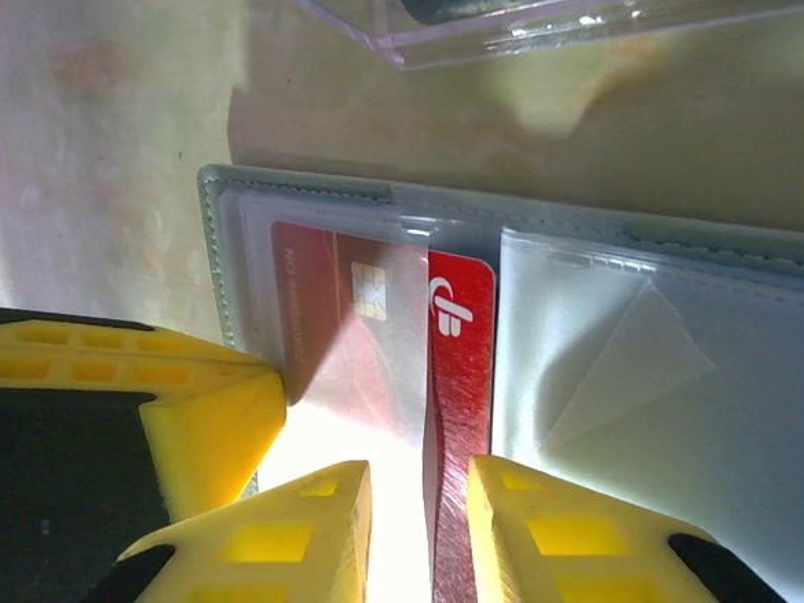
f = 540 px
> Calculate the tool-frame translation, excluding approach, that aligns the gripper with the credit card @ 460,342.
7 millimeters right, 21 millimeters up
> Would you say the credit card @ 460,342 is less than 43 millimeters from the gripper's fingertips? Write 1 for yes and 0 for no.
1
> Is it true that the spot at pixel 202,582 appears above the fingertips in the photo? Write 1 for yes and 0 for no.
0
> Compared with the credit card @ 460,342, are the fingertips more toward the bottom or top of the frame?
bottom
